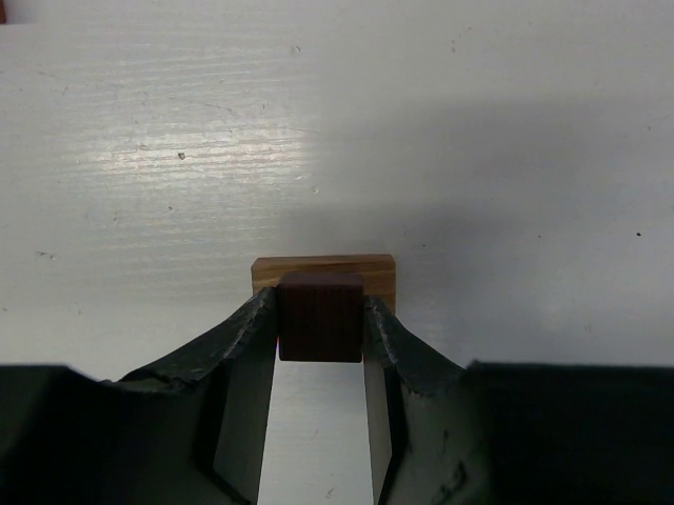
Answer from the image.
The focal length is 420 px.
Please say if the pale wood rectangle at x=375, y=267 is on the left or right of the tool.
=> Right, as far as I can tell.
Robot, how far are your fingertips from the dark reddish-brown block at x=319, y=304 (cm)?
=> 0.7 centimetres from the fingertips.
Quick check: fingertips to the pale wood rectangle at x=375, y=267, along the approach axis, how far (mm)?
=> About 24 millimetres.
